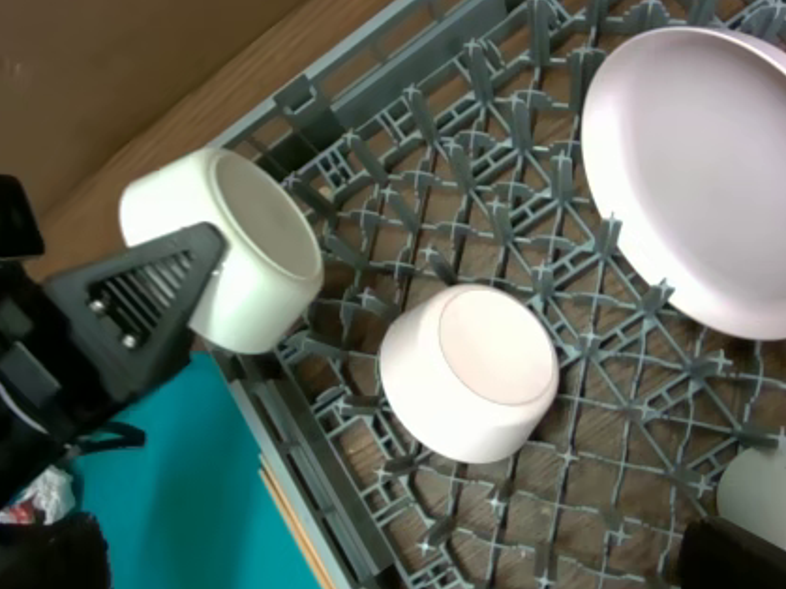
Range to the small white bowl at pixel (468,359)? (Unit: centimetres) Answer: 36.8 centimetres.
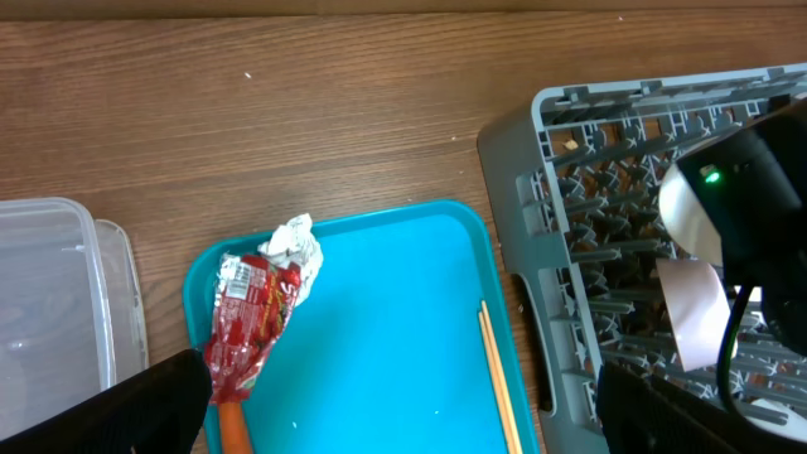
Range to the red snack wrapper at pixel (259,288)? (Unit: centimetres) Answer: 35.8 centimetres.
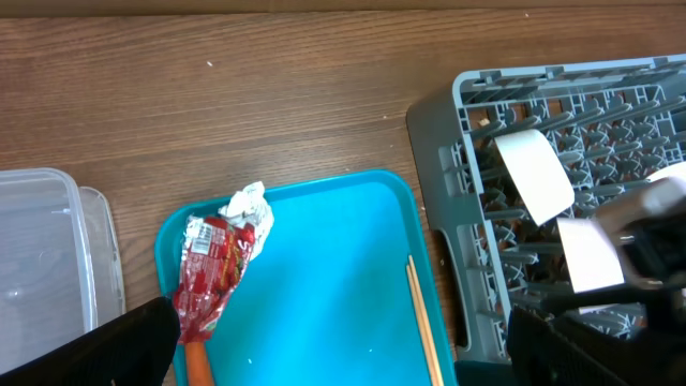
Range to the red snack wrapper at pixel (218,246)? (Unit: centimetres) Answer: 35.9 centimetres.
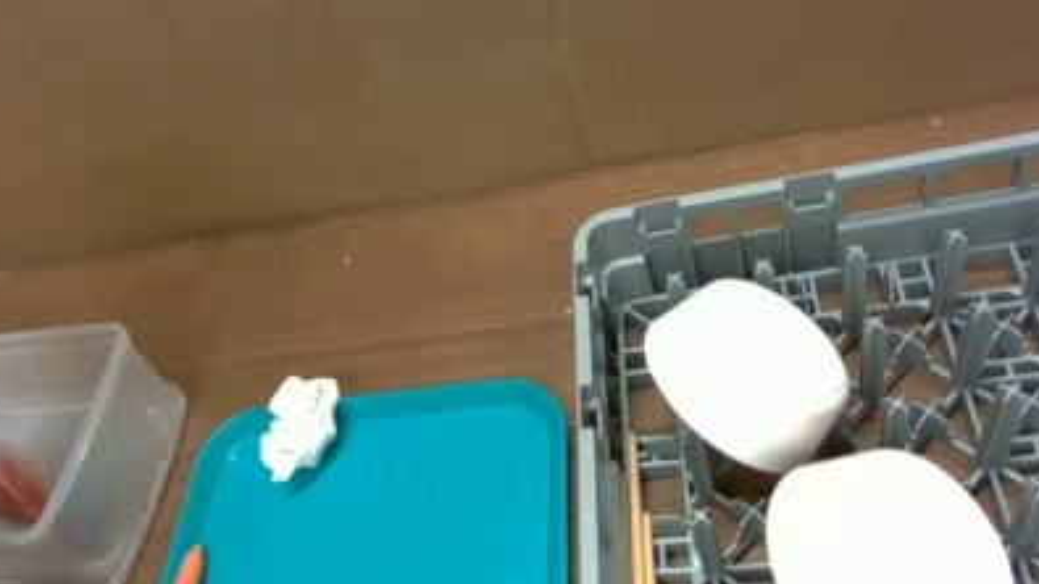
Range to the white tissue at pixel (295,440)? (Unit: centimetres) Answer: 63.0 centimetres.
